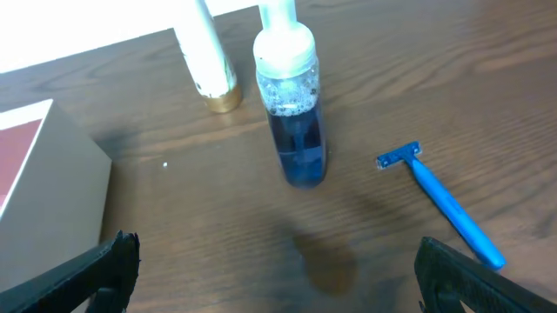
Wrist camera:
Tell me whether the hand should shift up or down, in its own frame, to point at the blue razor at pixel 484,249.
Down.
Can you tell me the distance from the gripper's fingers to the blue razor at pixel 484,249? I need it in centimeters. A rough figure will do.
17 centimetres.
